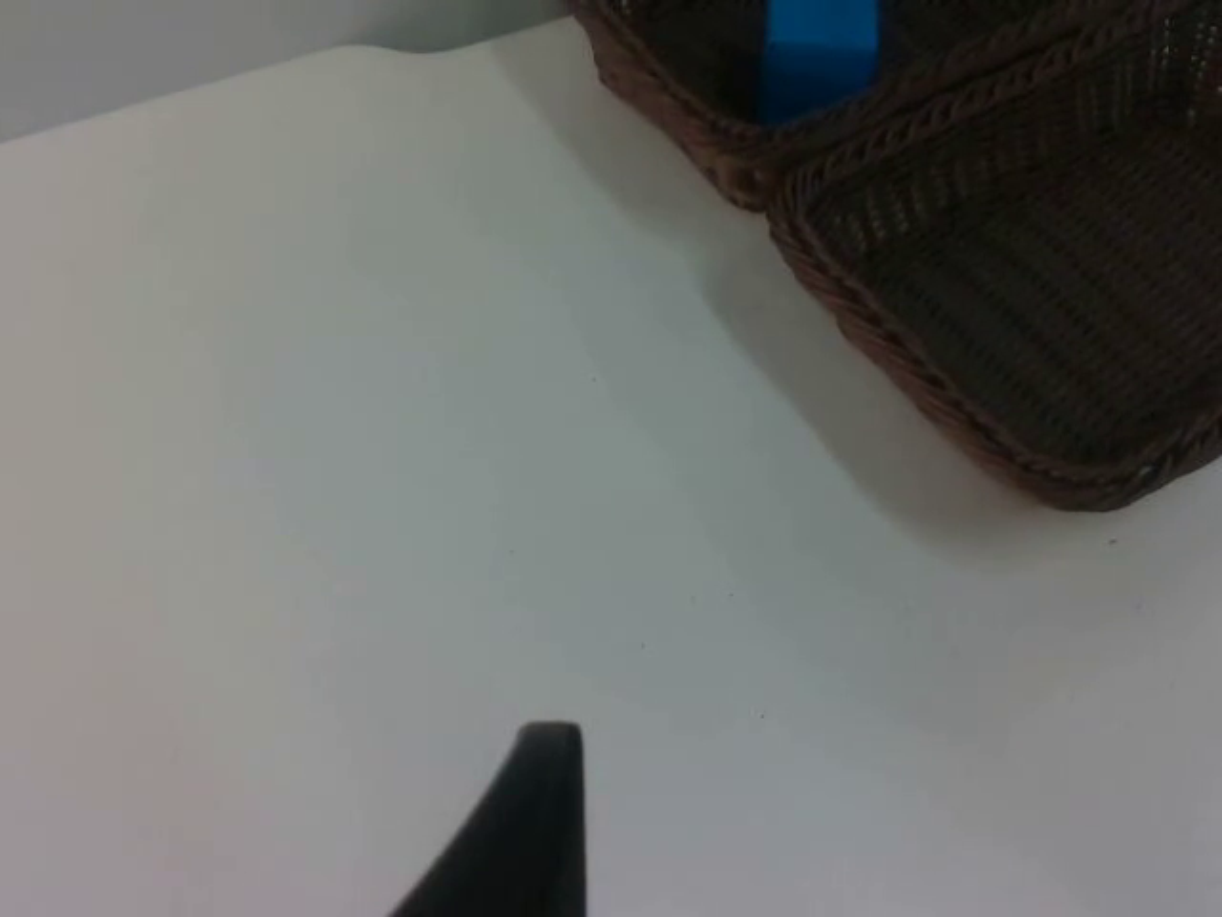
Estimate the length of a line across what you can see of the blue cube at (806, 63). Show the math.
Actual size ~ 5.2 cm
Opposite edges: (760, 63), (877, 63)
Size in the image = 877 - 760 = 117 px
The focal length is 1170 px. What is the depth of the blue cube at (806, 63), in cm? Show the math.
Depth = focal length * actual size / size in the image = 1170 * 5.2 / 117 = 52.0 cm
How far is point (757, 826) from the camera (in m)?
0.407
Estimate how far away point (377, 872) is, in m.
0.401
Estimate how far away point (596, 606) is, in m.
0.453
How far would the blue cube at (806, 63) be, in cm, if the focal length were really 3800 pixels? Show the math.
Depth = focal length * actual size / size in the image = 3800 * 5.2 / 117 = 168.9 cm
